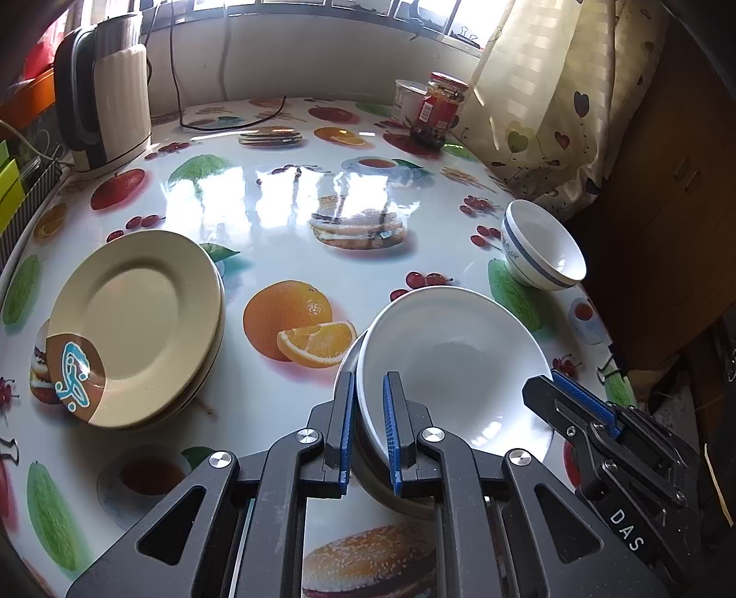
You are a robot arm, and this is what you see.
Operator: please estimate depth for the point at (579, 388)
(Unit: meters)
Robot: Approximately 0.118 meters
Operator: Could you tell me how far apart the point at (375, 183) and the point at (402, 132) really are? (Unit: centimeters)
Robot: Approximately 22.1 centimeters
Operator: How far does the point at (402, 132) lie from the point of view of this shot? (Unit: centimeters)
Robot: Approximately 44.2 centimeters
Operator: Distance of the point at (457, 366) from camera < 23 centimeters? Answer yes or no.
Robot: Yes
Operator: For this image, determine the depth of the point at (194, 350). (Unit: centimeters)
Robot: Approximately 13.6 centimeters
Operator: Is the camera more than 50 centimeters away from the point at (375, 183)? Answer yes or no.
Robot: No
